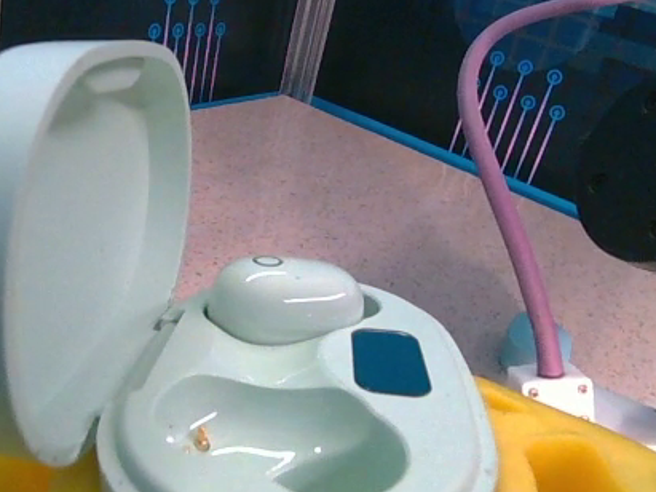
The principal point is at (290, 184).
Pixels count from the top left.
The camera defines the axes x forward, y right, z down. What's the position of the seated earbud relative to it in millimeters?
(79, -3, 15)
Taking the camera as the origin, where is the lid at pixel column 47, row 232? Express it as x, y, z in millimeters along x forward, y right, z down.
(63, -25, 5)
